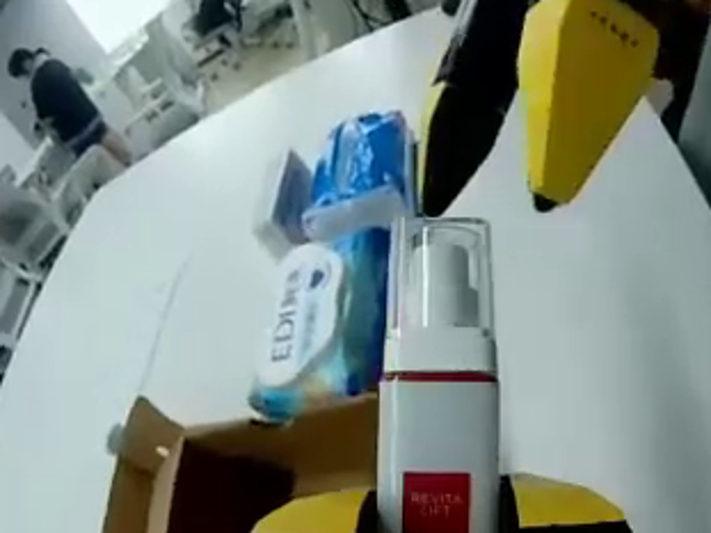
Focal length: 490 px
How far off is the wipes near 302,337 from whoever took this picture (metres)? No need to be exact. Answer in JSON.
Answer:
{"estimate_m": 0.32}
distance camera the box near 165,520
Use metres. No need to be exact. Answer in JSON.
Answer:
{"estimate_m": 0.25}
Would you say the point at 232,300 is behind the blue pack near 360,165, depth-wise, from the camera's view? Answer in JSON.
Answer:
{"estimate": true}
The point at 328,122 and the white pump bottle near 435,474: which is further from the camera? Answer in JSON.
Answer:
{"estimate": "point at 328,122"}
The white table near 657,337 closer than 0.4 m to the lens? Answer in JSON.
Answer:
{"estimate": true}
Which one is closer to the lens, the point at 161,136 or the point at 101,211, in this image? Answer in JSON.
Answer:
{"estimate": "point at 101,211"}
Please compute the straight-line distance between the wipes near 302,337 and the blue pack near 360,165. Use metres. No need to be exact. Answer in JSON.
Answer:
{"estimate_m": 0.18}
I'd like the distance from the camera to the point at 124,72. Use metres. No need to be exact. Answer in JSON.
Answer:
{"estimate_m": 3.95}
